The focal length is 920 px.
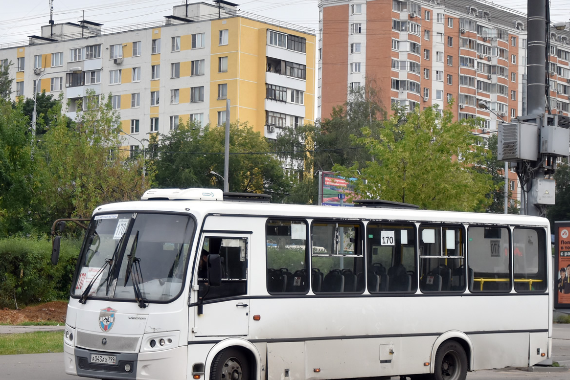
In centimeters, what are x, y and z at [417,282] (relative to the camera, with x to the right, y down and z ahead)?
(204, 143, 1432)

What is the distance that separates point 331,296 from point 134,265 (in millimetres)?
2950

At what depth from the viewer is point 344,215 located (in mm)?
13672

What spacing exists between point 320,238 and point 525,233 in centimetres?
446

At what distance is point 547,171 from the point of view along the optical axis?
738 inches

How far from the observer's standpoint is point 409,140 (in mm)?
34620

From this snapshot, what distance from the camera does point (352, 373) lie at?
13.3 m

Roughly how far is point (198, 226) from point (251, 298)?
1239 millimetres

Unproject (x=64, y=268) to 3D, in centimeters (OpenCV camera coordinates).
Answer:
(-822, 292, 3421)

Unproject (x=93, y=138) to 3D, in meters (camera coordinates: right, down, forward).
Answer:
(-9.45, -2.53, 45.33)

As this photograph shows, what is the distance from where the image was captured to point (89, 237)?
12857mm

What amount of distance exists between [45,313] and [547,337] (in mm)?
19416

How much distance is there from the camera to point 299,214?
43.0 feet

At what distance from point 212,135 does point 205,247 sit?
6638cm

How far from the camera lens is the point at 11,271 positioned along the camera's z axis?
3214 cm

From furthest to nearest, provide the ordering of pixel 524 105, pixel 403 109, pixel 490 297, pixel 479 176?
1. pixel 403 109
2. pixel 479 176
3. pixel 524 105
4. pixel 490 297

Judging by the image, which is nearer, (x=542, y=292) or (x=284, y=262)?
(x=284, y=262)

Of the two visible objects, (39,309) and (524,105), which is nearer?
(524,105)

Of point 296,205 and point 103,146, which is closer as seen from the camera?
point 296,205

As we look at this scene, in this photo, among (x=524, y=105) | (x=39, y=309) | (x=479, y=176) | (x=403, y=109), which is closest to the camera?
(x=524, y=105)

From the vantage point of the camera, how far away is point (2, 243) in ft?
105

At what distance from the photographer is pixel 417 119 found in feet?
122

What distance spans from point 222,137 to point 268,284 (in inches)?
2603
